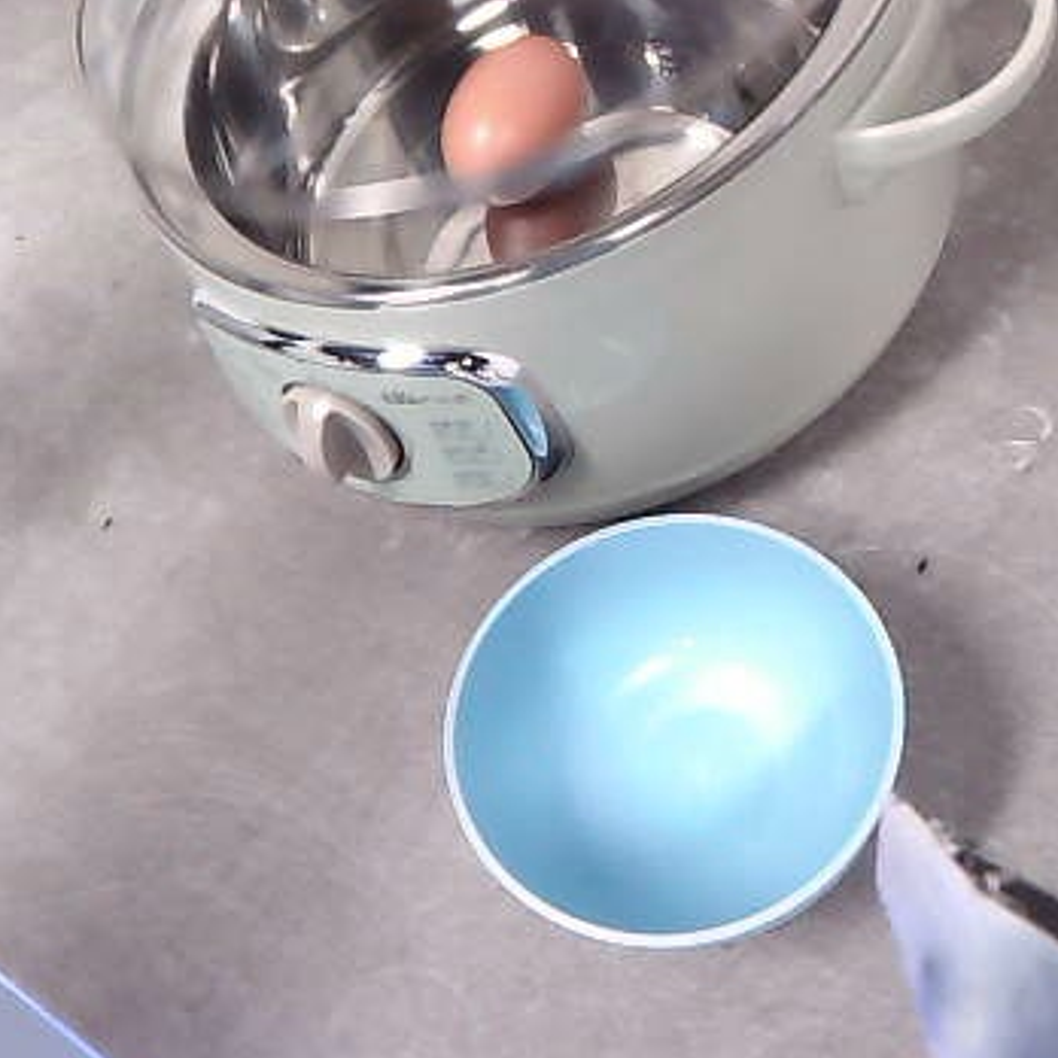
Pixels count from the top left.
The depth of the brown egg seen at (515, 104) is 43.1 cm.
The width across the brown egg seen at (515, 104) works out to 4.9 cm.
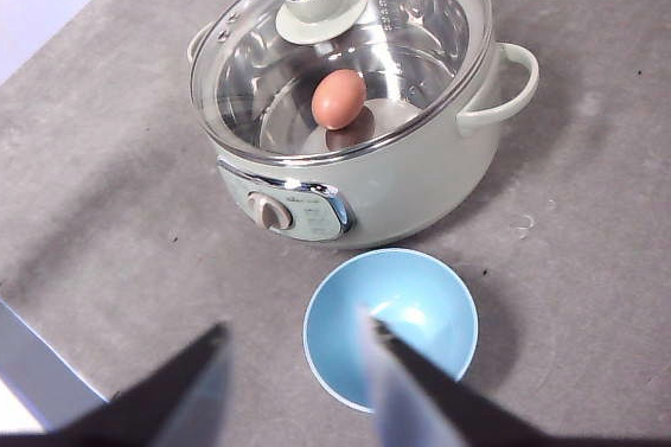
The depth of the egg seen at (340, 93) is 45.4 cm.
The width across the egg seen at (340, 93) works out to 5.3 cm.
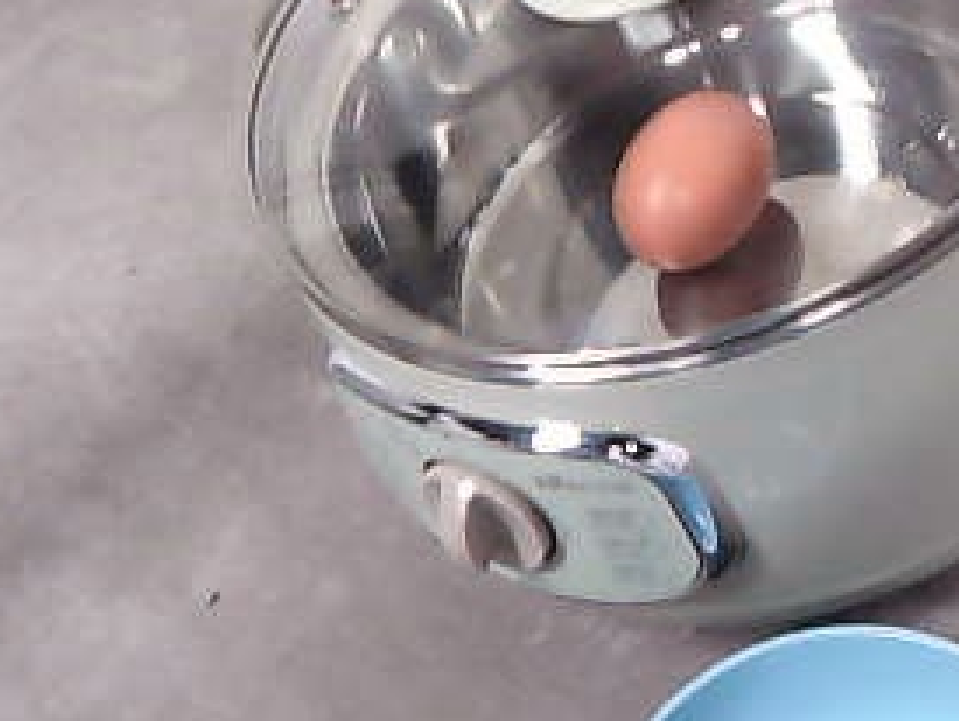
The depth of the brown egg seen at (698, 166) is 45.1 cm.
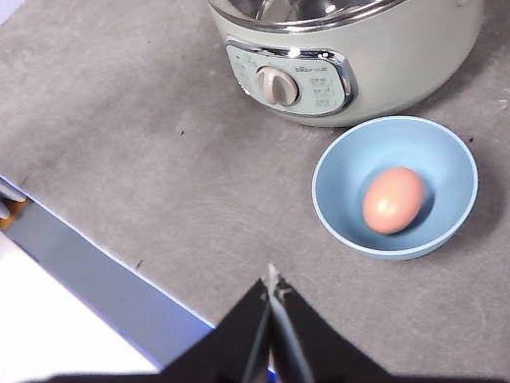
The depth of the egg seen at (395, 196) is 34.4 cm.
